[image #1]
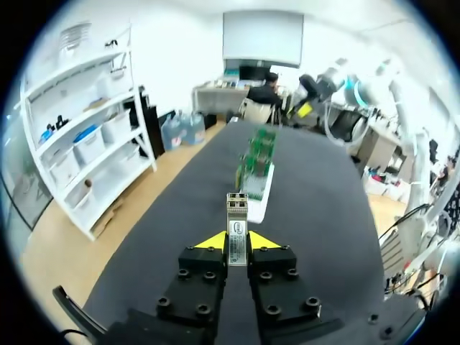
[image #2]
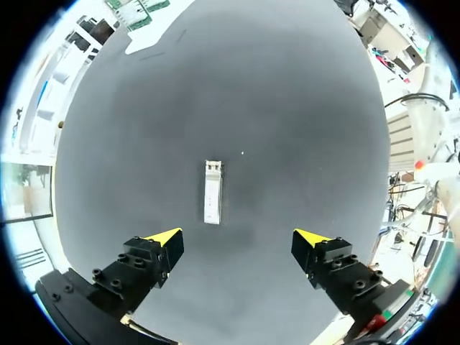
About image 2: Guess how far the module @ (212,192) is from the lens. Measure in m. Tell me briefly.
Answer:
Roughly 0.129 m.
